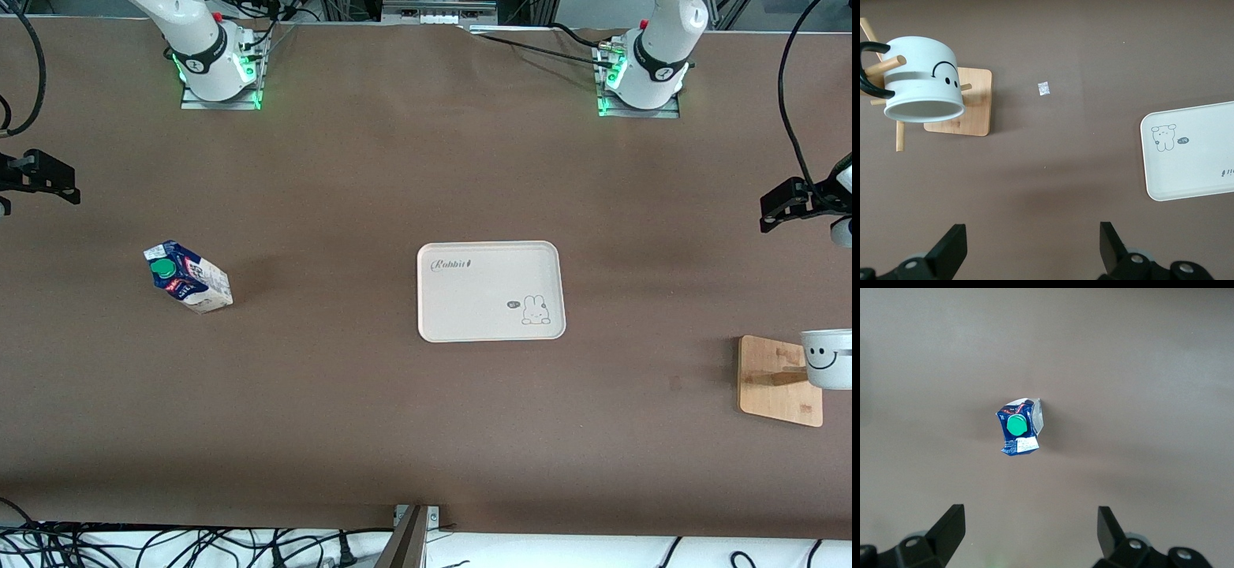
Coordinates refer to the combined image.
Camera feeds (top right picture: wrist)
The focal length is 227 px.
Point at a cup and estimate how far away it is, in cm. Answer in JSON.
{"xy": [921, 78], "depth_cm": 26.5}
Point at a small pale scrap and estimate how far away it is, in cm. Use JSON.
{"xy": [1044, 89], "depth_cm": 54.5}
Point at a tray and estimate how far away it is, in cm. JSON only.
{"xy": [1193, 153], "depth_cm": 54.6}
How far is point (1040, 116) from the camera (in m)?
0.551
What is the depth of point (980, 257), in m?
0.592
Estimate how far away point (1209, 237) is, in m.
0.566
